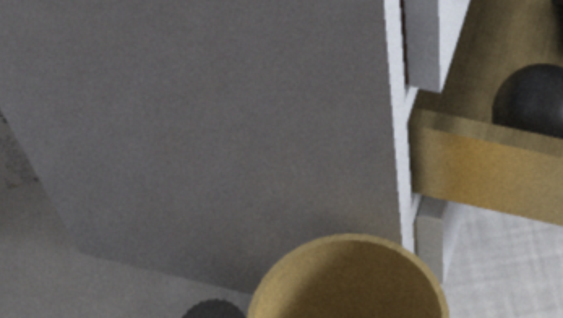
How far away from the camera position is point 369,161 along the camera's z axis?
1.615 feet

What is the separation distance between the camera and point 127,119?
0.53 metres

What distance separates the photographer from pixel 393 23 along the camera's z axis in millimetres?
423

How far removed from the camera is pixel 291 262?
542mm

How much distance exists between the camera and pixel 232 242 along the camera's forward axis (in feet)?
1.96
